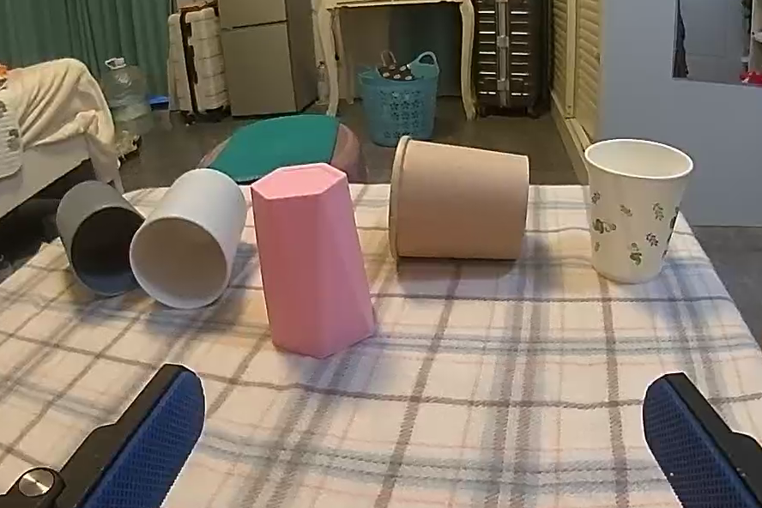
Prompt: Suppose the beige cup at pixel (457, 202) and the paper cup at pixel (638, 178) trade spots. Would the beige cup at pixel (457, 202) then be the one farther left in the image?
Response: no

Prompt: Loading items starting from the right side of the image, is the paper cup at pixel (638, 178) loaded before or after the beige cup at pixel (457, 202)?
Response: before

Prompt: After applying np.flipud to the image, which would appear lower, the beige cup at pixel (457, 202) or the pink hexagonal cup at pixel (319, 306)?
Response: the beige cup

